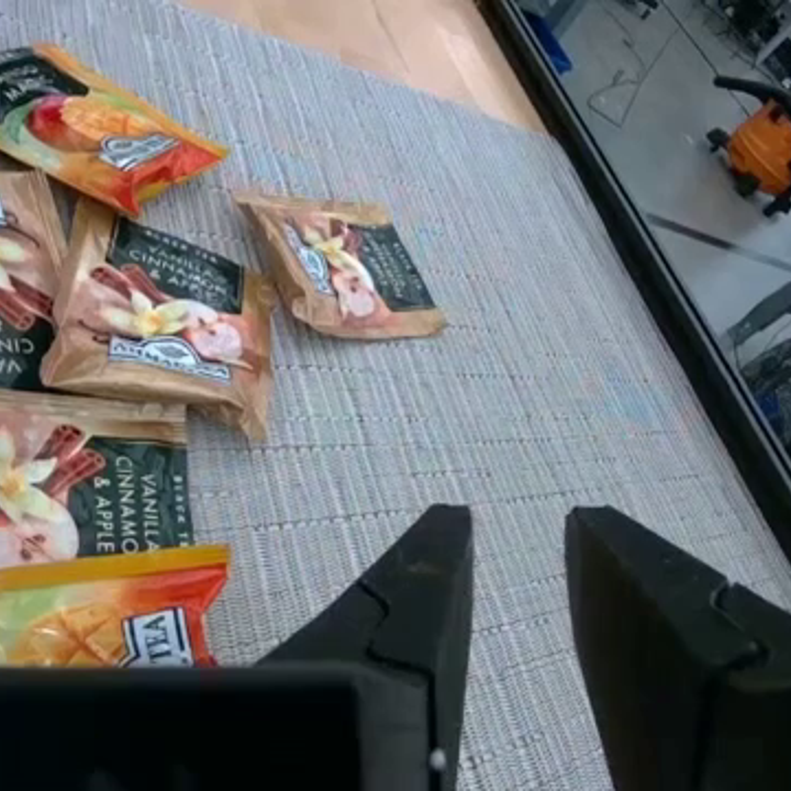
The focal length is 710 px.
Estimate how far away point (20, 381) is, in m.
0.176
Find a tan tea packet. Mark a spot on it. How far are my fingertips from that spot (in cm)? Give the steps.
Where the fingertips would meet: at (519, 520), depth ~ 10.9 cm
Tan tea packet: at (165, 306), depth ~ 21.3 cm
Forward = object depth - fingertip depth = 21.3 - 10.9 = 10.4 cm
Right of the fingertips ~ -9.6 cm
Down from the fingertips ~ -4.6 cm
Total distance = sqrt(forward**2 + right**2 + down**2) = sqrt(10.4**2 + (-9.6)**2 + (-4.6)**2) = 14.9 cm
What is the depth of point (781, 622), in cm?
6.6
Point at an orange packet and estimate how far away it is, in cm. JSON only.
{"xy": [67, 121], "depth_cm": 22.9}
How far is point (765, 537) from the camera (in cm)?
34.9
